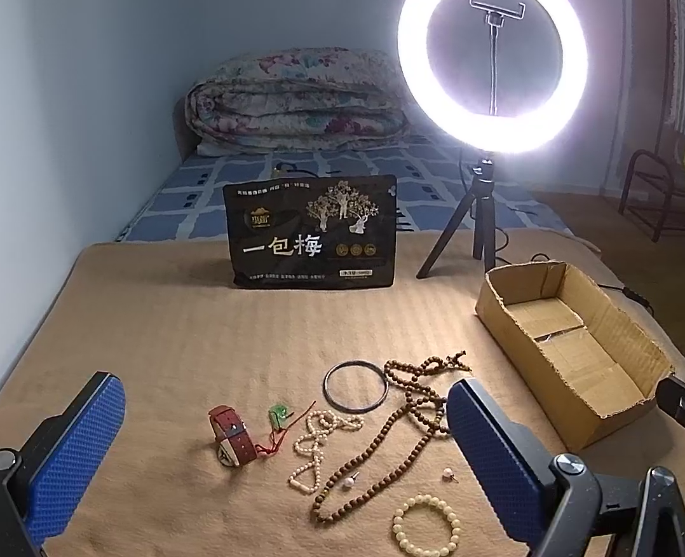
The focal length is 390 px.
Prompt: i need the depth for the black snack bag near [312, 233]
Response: The black snack bag near [312, 233] sits about 54.5 cm away.

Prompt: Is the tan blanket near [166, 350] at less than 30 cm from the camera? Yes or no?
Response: No

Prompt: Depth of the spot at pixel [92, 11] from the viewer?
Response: It's about 50.9 cm away.

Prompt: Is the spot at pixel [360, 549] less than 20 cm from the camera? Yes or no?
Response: No

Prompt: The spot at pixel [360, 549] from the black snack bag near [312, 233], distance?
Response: My estimate is 40.4 cm.

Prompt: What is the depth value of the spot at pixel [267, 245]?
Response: About 54.4 cm from the camera.

